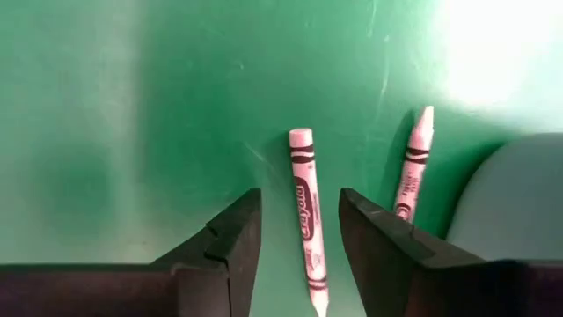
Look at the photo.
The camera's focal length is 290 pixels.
hey which is further back, the point at x=142, y=22 or the point at x=448, y=118
Reply in plain English. Answer: The point at x=448, y=118, it's more distant.
Distance from camera to the point at x=253, y=64: does it exceed 22 cm? Answer yes or no. Answer: No.
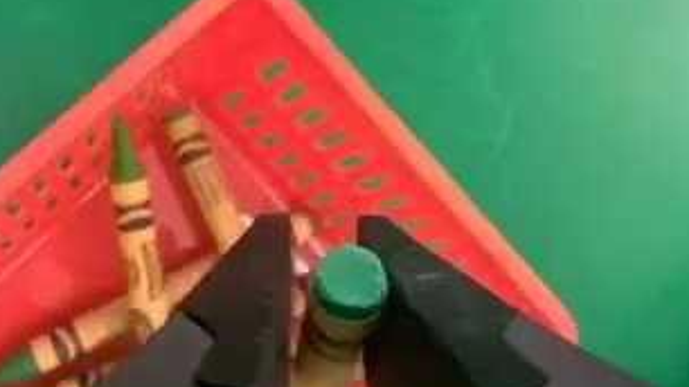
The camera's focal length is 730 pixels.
hey which is further back, the point at x=57, y=343 or the point at x=422, y=327
Reply in plain English. Answer: The point at x=57, y=343, it's more distant.
Distance from camera to the point at x=246, y=7: does it exceed 9 cm? Answer yes or no. Answer: Yes.
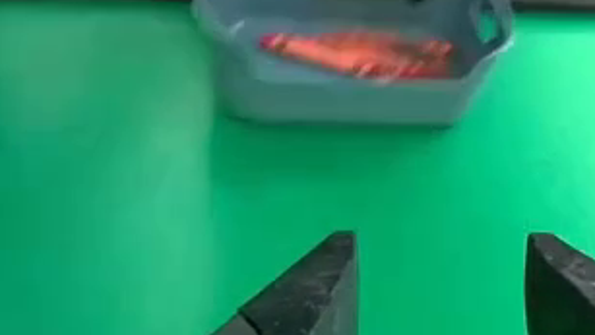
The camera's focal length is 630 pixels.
hey which is further back, the point at x=140, y=190 or the point at x=171, y=55
Reply in plain English. Answer: The point at x=171, y=55, it's more distant.
Distance from camera to the point at x=309, y=51: does it exceed 20 cm? Answer yes or no. Answer: Yes.
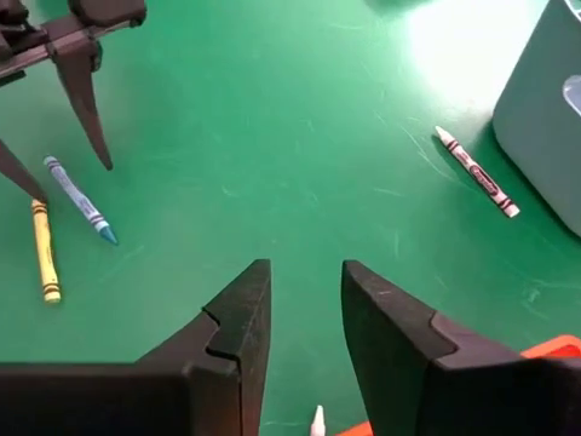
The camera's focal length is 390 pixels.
hey which is further back, the point at x=155, y=214 or the point at x=298, y=406
Reply in plain English. Answer: The point at x=155, y=214, it's more distant.
Distance from camera to the point at x=314, y=188: does it exceed 14 cm? Answer yes or no. Answer: Yes.
